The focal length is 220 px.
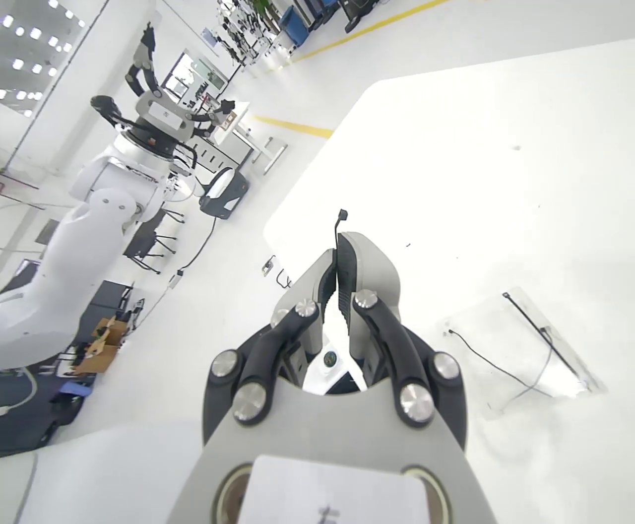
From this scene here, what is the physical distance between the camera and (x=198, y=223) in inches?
147.59

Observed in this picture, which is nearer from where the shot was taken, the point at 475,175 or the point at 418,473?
the point at 418,473

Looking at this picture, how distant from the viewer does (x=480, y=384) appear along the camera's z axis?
0.792 ft

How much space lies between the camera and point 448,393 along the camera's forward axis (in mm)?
62

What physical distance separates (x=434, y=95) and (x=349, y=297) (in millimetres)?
543

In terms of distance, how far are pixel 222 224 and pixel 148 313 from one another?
75.70 inches

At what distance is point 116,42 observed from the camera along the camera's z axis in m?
4.764

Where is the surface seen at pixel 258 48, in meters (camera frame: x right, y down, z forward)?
(-1.776, -4.472, 5.043)

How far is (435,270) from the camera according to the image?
0.322 meters

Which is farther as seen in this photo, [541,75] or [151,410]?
[151,410]

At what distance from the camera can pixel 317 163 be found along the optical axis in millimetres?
675

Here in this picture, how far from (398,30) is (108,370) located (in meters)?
5.968

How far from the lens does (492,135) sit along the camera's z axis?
35.2 cm

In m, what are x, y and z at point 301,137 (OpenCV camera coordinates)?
(-0.421, -1.283, 2.633)

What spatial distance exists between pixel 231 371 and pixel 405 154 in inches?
19.09

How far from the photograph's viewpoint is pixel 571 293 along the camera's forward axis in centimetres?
22.5

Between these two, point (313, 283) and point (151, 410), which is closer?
point (313, 283)
